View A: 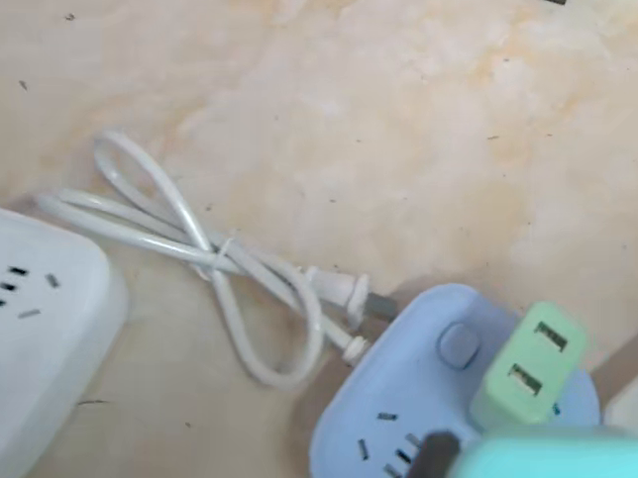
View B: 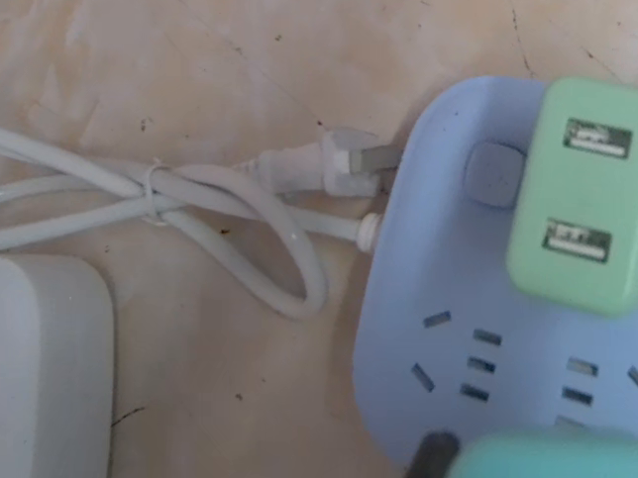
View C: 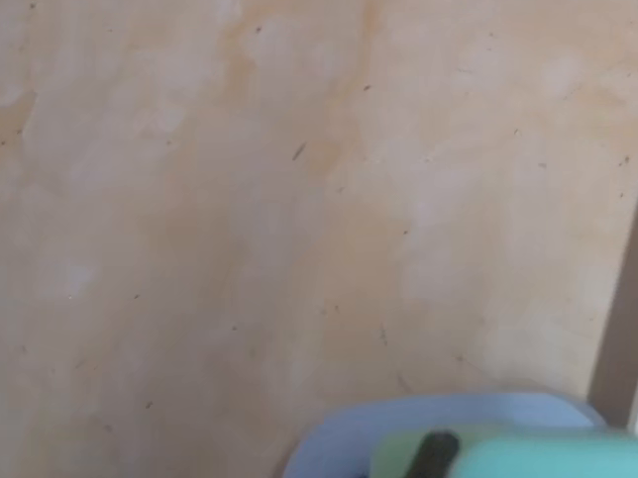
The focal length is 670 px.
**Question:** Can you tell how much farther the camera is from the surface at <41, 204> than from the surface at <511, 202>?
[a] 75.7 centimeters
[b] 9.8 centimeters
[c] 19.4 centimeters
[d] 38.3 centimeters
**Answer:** b

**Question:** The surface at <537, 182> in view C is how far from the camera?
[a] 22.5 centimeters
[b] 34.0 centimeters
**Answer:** a

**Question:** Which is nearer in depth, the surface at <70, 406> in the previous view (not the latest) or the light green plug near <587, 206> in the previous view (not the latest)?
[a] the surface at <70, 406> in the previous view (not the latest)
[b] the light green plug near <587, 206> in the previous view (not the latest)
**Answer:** b

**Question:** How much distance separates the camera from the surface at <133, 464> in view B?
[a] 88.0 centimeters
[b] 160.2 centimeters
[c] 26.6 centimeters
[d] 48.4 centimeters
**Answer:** c

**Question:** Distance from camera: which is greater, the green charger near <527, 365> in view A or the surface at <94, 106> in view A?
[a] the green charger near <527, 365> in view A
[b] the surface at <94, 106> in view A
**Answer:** b

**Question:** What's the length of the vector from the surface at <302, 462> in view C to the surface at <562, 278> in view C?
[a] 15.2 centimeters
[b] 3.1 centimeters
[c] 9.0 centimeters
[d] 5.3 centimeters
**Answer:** c

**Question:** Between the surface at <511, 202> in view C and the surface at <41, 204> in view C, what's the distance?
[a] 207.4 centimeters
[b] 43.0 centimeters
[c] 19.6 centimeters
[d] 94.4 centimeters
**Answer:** c

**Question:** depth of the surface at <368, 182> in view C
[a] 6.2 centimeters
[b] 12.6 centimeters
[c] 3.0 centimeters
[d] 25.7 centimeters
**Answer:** d

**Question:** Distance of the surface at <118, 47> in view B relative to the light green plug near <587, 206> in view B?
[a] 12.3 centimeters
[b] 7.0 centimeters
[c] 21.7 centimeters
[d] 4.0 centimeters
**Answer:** c

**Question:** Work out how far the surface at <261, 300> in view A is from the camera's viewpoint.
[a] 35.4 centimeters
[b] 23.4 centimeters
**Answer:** a

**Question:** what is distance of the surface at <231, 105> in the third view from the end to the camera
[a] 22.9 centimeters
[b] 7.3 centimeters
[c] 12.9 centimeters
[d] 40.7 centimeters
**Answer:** d

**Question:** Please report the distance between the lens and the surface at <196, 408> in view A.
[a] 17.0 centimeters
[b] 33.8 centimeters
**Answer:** b

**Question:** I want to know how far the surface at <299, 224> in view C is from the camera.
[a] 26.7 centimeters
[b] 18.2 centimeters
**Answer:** a

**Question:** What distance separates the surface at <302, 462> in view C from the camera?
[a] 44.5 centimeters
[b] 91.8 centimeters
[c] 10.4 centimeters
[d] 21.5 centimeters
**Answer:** d

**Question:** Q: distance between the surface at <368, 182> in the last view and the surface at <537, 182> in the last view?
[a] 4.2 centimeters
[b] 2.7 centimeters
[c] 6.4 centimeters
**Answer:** c

